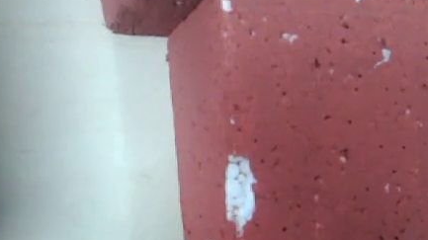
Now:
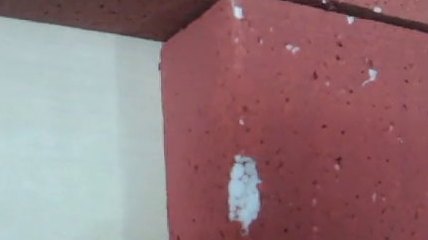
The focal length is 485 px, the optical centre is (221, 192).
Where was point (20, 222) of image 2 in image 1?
hidden
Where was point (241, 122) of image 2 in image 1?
moved
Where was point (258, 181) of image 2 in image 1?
moved
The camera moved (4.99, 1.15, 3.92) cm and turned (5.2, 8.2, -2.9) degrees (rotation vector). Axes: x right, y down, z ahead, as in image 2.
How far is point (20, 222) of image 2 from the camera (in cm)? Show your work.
Match in image 1: hidden, so can't triangulate
Depth by eye ≈ 13.7 cm
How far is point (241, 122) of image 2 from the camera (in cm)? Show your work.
Match in image 1: it moved, so can't triangulate
Depth by eye ≈ 11.8 cm
